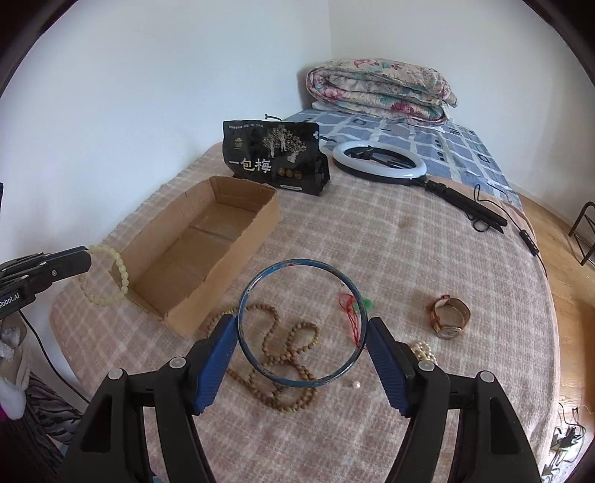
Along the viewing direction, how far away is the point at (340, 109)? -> approximately 98.4 cm
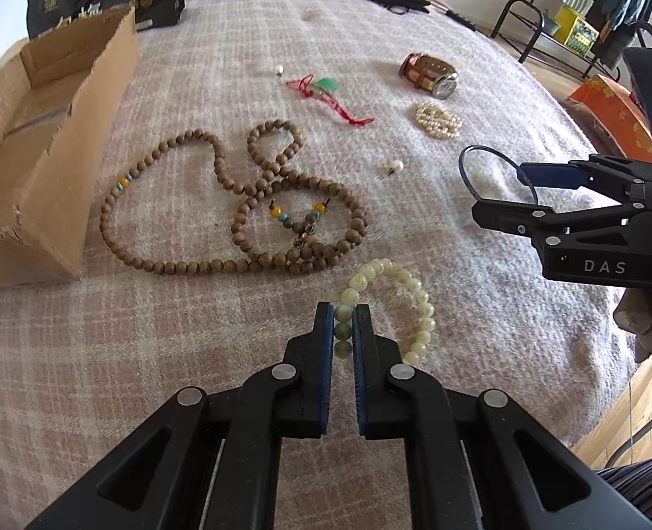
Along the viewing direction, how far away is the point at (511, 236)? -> approximately 18.6 cm
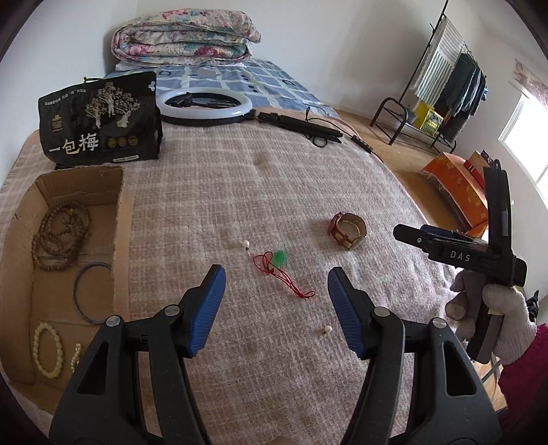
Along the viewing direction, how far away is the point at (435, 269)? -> approximately 30.9 cm
